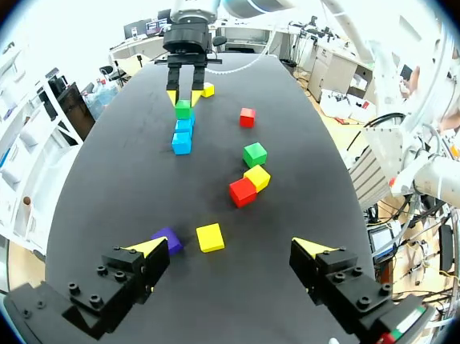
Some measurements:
Query: Which is closer to where the photo was taken from, the green cube at [254, 153] or the purple cube at [174, 243]?
Result: purple cube
Query: Which is closer to where the photo was taken from, the blue cube at [181, 143] or the yellow cube at [209, 234]?
Result: yellow cube
Query: how wide would u say the yellow cube at [209, 234] is
Give it in cm. Number only.
Result: 3
